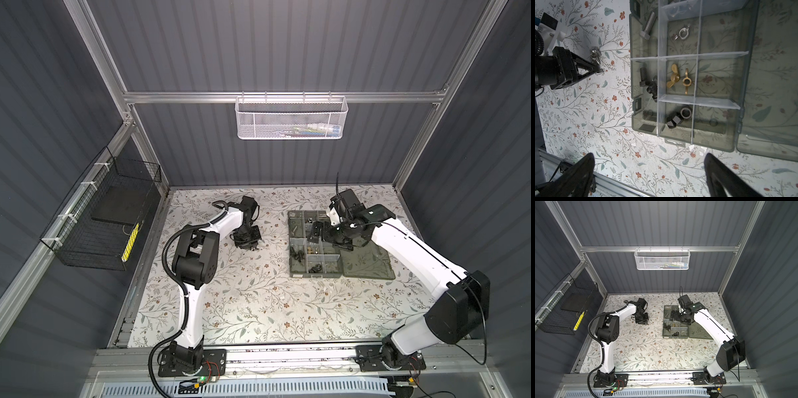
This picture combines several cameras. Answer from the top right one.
[request] Estimate the camera's range to the lid @ (779, 85).
[reply] 182 millimetres
[request] Which direction and how far sideways to align the fingertips with the lid @ (779, 85)?
[reply] right by 215 millimetres
[request] Am I supposed to move up or down in my camera frame to point at the lid @ (779, 85)?
[reply] up
